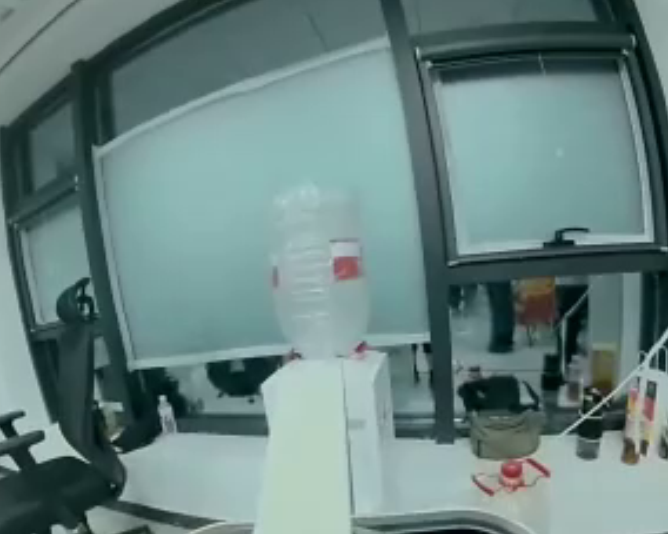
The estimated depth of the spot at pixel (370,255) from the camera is 144 cm.
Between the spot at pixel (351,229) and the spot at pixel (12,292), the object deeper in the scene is the spot at pixel (12,292).
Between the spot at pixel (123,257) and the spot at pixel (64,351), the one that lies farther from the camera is the spot at pixel (123,257).
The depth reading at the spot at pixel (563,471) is 96 cm.
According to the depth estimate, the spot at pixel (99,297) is 171 cm from the camera.
